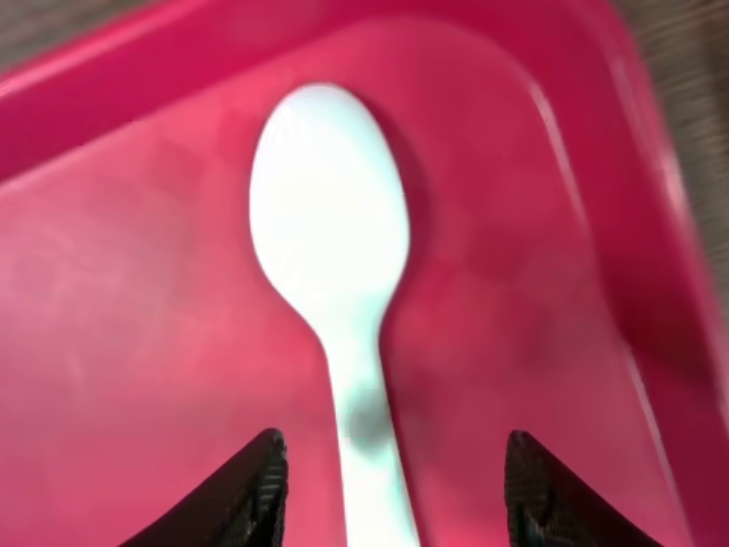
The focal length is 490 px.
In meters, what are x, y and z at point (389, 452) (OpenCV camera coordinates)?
(0.006, 0.042, 0.116)

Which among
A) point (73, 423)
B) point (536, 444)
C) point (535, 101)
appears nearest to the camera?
point (536, 444)

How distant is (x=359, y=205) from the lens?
0.106 meters

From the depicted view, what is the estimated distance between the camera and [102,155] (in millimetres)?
120

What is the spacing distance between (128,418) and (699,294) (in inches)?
5.39

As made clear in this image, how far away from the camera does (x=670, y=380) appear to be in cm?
10.7

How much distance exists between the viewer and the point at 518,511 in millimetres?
83

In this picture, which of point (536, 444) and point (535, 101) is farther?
point (535, 101)

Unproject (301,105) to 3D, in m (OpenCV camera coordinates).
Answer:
(-0.013, -0.036, 0.106)

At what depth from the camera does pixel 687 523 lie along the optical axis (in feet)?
0.384

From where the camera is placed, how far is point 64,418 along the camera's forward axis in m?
0.132

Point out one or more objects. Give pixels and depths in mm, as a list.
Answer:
- white spoon (331,245): 109 mm

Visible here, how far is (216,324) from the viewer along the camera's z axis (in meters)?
0.124

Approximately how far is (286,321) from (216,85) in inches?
2.25

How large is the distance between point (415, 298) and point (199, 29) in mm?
74

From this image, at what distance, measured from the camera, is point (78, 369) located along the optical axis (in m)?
0.129

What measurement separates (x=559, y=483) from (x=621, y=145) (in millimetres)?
68

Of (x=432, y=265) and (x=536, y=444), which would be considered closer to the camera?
(x=536, y=444)
